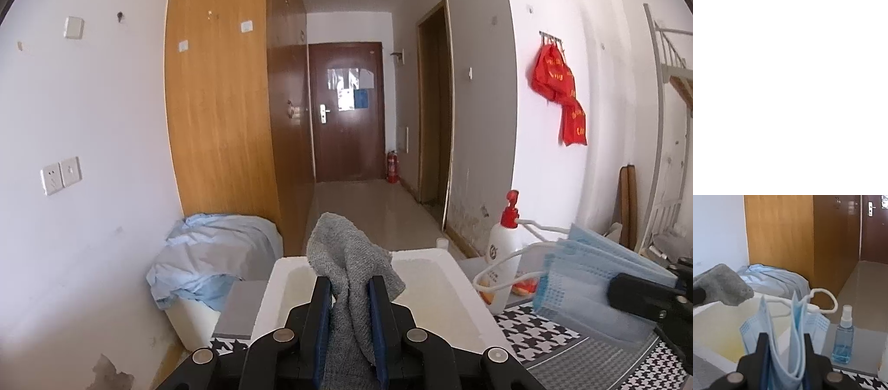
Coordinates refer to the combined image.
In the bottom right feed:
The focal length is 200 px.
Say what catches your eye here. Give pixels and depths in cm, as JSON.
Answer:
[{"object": "small blue spray bottle", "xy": [843, 339], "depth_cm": 37.8}, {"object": "foam box", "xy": [705, 326], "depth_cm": 30.0}, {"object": "grey cloth", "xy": [726, 289], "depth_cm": 23.9}]

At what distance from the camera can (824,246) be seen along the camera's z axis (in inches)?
62.84

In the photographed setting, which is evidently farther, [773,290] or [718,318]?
[773,290]

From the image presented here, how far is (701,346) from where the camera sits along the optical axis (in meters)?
0.216

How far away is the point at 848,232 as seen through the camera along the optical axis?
7.935 ft

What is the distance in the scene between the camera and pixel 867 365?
383 mm

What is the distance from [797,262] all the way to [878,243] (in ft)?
8.312

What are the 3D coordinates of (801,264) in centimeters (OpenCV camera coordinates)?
(7.9, -20.5, 146.9)

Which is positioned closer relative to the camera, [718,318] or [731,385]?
[731,385]

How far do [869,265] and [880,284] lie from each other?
89.6 cm

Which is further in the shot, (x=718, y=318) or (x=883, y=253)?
(x=883, y=253)

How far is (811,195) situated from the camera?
1221 mm

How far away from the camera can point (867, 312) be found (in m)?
1.972

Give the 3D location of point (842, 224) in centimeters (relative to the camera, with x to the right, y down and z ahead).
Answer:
(56.6, -72.8, 205.3)

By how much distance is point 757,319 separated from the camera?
0.488 feet

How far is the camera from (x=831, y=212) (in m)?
1.659

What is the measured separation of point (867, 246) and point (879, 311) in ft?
6.257

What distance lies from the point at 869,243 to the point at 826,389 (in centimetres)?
378.3
